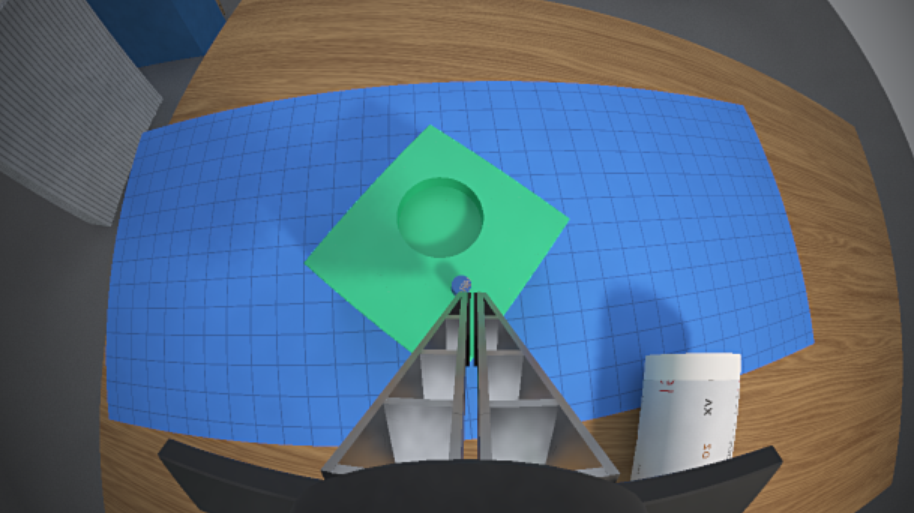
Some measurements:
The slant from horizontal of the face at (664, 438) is 62°.
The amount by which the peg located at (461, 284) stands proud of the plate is 9 mm.
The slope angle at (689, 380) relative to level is 41°.
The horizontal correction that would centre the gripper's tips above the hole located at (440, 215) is 50 mm.
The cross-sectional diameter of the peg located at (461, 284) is 9 mm.
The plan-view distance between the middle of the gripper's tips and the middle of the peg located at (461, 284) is 13 mm.
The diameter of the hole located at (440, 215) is 42 mm.
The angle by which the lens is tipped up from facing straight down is 16°.
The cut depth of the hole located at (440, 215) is 10 mm.
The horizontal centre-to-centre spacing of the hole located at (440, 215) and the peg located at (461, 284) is 37 mm.
